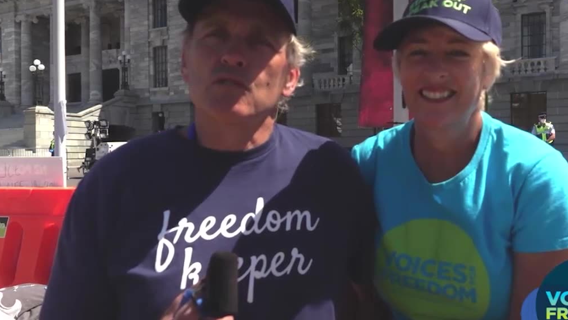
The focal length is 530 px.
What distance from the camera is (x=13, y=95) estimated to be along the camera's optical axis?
50239 mm

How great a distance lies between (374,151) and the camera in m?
2.39

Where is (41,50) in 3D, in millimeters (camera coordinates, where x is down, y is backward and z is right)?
(-10446, -51630, -22997)

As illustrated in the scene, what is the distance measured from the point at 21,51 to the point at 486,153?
55054 millimetres

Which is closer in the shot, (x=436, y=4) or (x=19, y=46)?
(x=436, y=4)

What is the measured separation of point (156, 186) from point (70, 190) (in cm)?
421

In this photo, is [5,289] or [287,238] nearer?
[287,238]

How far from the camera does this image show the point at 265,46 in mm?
1950

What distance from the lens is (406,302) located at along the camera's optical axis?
2152mm

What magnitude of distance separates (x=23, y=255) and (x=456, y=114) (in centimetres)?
526

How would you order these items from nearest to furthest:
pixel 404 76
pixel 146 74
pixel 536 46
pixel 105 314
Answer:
pixel 105 314 → pixel 404 76 → pixel 536 46 → pixel 146 74

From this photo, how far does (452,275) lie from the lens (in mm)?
2030

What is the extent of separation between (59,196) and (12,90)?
50347mm

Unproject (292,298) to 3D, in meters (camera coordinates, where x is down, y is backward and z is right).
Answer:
(0.49, -1.89, 0.03)

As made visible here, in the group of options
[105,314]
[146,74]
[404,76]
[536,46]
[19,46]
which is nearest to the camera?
[105,314]

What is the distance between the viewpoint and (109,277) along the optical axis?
5.90 feet

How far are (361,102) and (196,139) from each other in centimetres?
340

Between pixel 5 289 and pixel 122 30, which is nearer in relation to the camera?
pixel 5 289

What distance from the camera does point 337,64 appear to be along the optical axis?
35548 millimetres

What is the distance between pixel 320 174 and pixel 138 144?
2.27 feet

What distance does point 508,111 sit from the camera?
29645 millimetres

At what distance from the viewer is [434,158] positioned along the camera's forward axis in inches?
86.4

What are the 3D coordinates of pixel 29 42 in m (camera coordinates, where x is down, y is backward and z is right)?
(-10.72, -49.70, -23.20)
